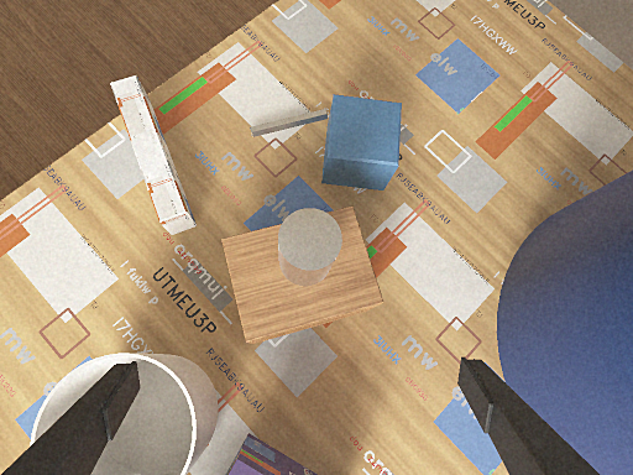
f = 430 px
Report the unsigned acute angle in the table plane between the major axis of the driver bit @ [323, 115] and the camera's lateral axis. 18°
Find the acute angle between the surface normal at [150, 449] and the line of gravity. 0°
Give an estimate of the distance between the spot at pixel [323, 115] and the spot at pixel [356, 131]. 4.9 cm
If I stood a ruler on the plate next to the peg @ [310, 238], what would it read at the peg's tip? 4.1 cm
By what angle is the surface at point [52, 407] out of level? 89°
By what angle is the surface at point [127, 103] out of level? 0°
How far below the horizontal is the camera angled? 74°
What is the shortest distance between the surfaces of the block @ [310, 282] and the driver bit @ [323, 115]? 7.6 cm
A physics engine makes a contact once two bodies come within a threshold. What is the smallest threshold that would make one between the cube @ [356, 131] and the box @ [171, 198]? 8.3 cm
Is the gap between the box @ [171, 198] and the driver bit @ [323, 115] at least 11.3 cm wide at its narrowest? no
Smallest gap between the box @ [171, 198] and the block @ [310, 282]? 3.1 cm
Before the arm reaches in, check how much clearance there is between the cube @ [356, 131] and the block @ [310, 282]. 3.1 cm
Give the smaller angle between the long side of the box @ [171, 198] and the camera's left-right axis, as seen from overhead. 67°
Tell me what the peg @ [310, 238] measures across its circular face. 2.6 cm
